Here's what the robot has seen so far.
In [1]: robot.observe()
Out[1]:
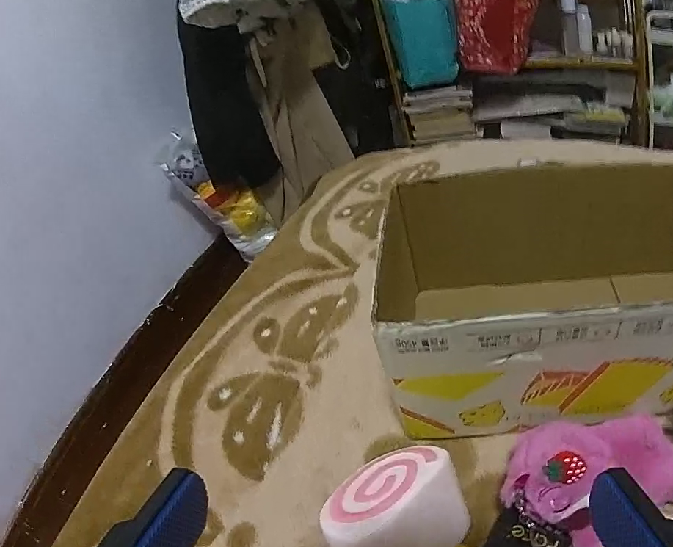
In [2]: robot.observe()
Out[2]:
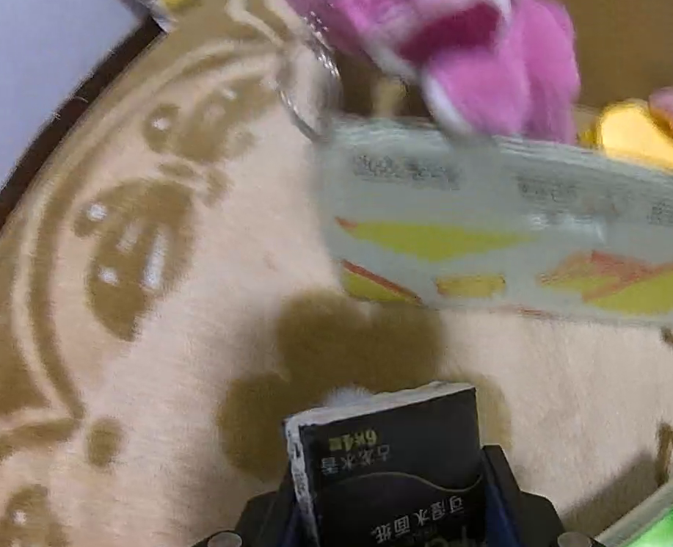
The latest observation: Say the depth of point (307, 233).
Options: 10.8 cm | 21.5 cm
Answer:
21.5 cm
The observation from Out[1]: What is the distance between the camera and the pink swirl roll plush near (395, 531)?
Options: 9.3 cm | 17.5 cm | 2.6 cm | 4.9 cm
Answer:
17.5 cm
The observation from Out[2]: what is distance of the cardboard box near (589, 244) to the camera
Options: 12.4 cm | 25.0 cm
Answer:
12.4 cm
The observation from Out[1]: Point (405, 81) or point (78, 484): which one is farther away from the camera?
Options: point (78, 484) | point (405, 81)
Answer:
point (405, 81)
